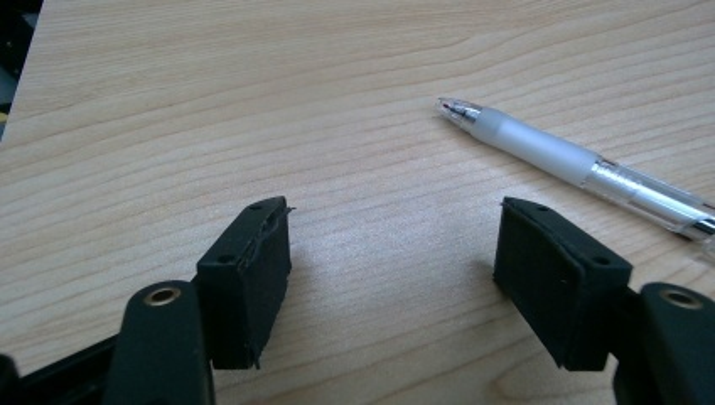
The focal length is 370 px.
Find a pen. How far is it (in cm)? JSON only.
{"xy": [572, 167], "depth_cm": 11.7}
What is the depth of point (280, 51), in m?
0.157
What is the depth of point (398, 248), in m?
0.112
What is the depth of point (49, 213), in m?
0.117
